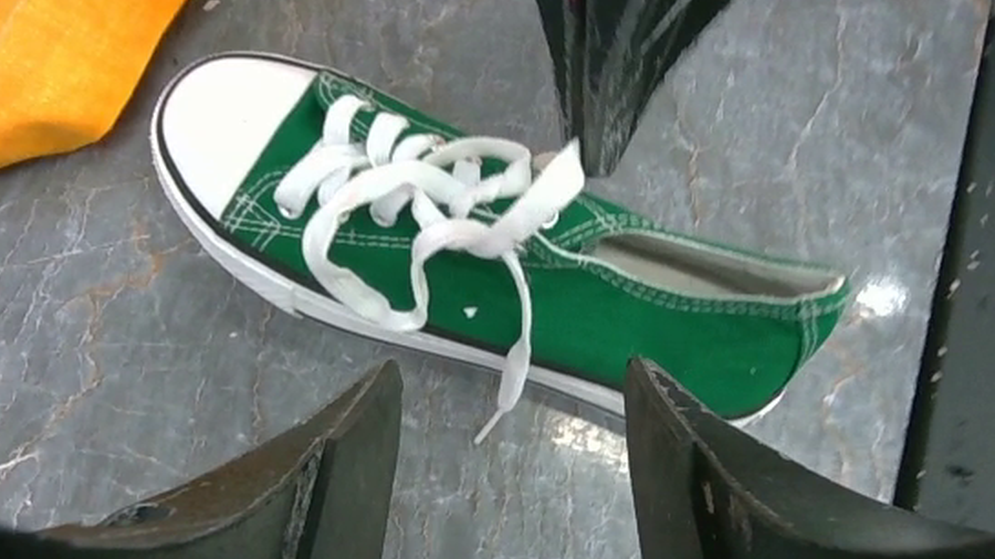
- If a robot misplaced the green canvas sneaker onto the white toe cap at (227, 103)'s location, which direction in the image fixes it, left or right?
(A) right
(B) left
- (A) right
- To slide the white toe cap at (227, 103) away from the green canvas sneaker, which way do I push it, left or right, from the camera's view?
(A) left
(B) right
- (A) left
